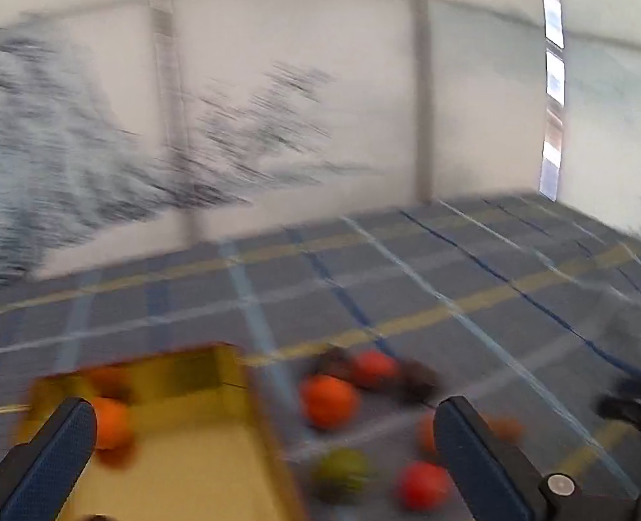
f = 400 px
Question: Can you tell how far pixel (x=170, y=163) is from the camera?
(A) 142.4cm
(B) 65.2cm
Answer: (B)

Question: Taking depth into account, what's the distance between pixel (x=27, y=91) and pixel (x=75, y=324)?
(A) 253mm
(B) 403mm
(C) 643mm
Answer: (B)

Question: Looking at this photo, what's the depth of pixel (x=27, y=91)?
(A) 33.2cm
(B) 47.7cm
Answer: (B)

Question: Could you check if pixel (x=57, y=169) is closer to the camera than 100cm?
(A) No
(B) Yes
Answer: (B)

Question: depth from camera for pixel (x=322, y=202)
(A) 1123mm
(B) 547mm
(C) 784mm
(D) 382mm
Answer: (C)

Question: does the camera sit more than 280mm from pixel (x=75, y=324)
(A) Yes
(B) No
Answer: (A)

